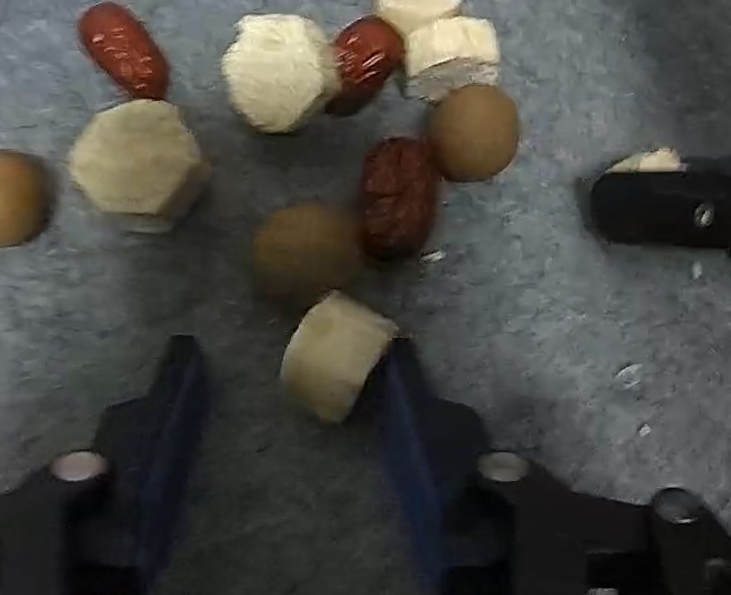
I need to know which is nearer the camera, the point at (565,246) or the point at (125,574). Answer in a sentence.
The nearer one is the point at (125,574).
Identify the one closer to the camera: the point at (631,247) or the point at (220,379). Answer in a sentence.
That's the point at (220,379).
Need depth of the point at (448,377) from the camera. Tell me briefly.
Roughly 134 millimeters.
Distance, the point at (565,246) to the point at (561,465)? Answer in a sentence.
I get 55 millimeters.
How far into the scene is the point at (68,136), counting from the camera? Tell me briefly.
Roughly 132 millimeters.
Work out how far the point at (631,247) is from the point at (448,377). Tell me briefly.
Close to 65 millimeters.
